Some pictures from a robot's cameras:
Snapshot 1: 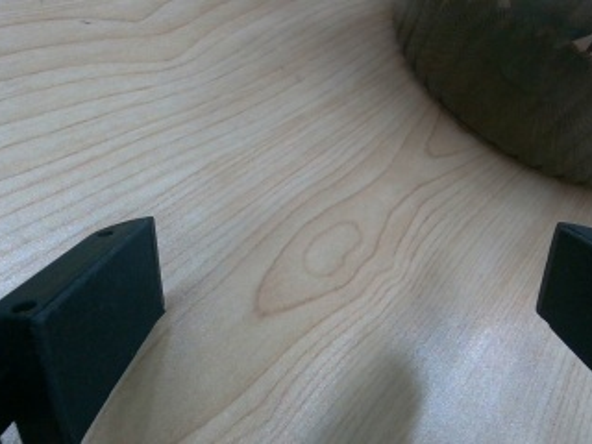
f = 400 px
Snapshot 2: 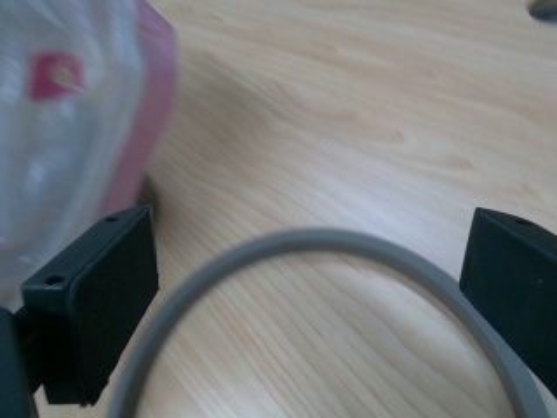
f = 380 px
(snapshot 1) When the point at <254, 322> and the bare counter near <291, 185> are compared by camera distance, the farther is the bare counter near <291, 185>.
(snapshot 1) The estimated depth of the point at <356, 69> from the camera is 0.181 m.
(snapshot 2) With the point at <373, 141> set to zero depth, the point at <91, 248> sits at -0.196 m.
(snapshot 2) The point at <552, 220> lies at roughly 0.202 m from the camera.
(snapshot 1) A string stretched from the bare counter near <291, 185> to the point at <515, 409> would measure 0.094 m.
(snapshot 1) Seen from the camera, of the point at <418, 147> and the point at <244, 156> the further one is the point at <418, 147>.
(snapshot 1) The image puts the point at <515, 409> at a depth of 0.110 m.
